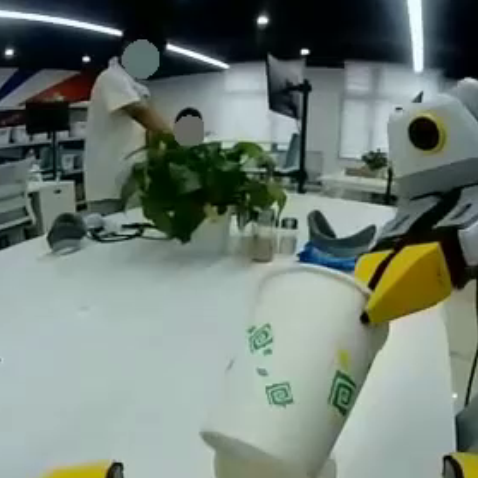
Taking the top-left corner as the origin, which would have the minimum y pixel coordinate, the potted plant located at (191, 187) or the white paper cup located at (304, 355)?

The potted plant.

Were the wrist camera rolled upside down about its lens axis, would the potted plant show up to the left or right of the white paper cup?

Right.

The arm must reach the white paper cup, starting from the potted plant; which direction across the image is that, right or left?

Right.

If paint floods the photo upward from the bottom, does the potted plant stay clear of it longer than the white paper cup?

Yes.

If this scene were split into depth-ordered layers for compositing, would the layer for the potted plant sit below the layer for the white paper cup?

Yes.

